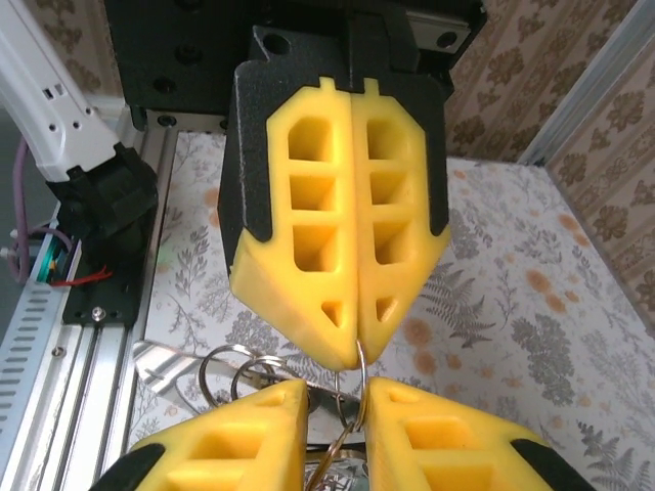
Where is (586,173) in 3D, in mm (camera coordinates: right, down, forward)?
(496, -139, 765)

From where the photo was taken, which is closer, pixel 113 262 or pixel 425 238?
pixel 425 238

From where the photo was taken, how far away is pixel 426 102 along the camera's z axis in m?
0.10

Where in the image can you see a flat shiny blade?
[162, 362]

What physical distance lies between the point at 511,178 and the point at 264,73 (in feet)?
2.54

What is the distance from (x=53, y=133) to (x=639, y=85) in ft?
2.78

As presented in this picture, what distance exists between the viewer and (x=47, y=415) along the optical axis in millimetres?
366

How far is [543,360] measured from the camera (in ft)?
1.72

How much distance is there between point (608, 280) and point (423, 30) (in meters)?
0.69

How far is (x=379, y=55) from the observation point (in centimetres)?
9.5

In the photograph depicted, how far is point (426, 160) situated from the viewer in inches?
3.87

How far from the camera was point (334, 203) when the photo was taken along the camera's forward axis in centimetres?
9.0

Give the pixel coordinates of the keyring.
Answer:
(359,381)

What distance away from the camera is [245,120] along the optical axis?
83 millimetres

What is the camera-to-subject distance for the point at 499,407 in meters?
0.47

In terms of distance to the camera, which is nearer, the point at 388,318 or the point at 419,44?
the point at 388,318

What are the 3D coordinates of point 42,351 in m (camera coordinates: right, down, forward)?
(-0.290, 0.107, 0.398)

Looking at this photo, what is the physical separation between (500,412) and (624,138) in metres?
0.55
